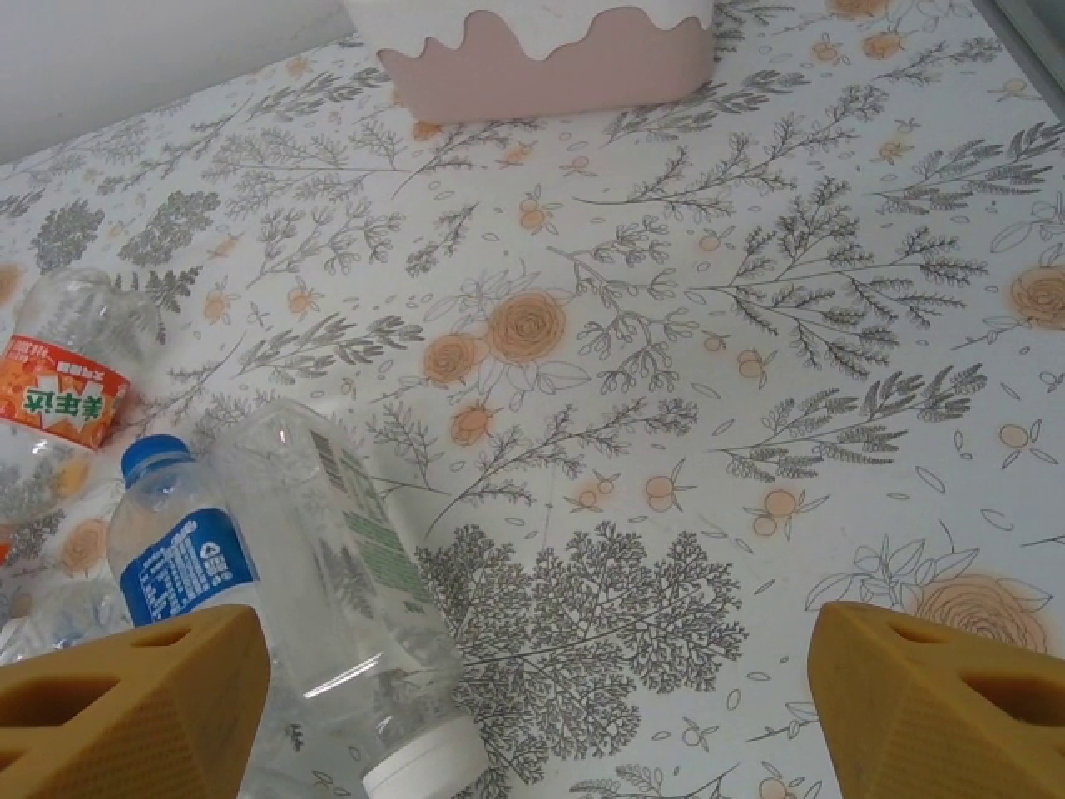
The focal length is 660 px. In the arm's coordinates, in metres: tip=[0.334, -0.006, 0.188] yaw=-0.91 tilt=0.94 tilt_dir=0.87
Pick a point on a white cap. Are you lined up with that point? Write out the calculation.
White cap: at (445, 758)
Going straight down, the gripper lands at: (662, 685)
Error right in the image: about -0.067 m
Error up in the image: about -0.023 m
Image right, in the arm's axes = (cos(yaw), sin(yaw)) = (cos(-0.91), sin(-0.91)) = (0.614, -0.790)
Image up, in the arm's axes = (-sin(yaw), cos(yaw)) = (0.790, 0.614)
Move = error right * image right + error up * image up = -0.067 * (0.614, -0.790) + (-0.023) * (0.790, 0.614) = (-0.059, 0.039) m
Target = tip + move = (0.334, -0.006) + (-0.059, 0.039) = (0.275, 0.033) m
Length of the move = sqrt((-0.059)^2 + 0.039^2) = 0.071 m
Lined up (within 0.02 m)? 0.071 >= 0.02, so no
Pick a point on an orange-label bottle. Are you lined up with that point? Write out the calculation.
Orange-label bottle: at (57, 392)
Going straight down, the gripper lands at: (662, 685)
Error right in the image: about -0.278 m
Error up in the image: about 0.133 m
Image right, in the arm's axes = (cos(yaw), sin(yaw)) = (cos(-0.91), sin(-0.91)) = (0.614, -0.790)
Image up, in the arm's axes = (-sin(yaw), cos(yaw)) = (0.790, 0.614)
Move = error right * image right + error up * image up = -0.278 * (0.614, -0.790) + 0.133 * (0.790, 0.614) = (-0.066, 0.301) m
Target = tip + move = (0.334, -0.006) + (-0.066, 0.301) = (0.268, 0.295) m
Length of the move = sqrt((-0.066)^2 + 0.301^2) = 0.308 m
Lined up (within 0.02 m)? 0.308 >= 0.02, so no
